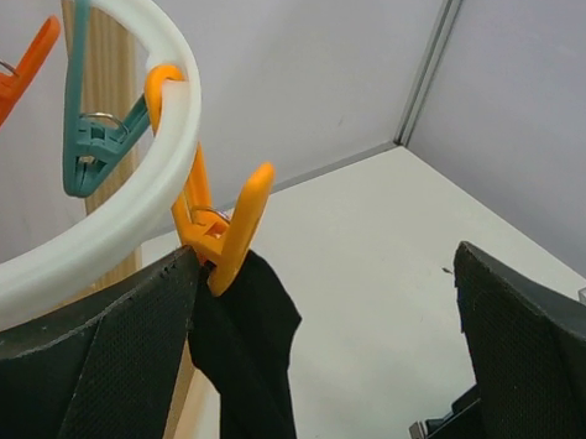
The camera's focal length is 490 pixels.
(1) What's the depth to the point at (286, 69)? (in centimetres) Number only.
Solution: 71.3
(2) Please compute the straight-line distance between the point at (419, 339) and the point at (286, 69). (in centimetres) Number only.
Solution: 43.1
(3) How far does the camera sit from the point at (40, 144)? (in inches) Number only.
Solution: 21.5
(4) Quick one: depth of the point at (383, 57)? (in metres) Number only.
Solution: 0.850
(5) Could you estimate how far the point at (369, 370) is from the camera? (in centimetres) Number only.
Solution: 61.3
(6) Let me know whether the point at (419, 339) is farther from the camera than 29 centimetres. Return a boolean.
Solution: true
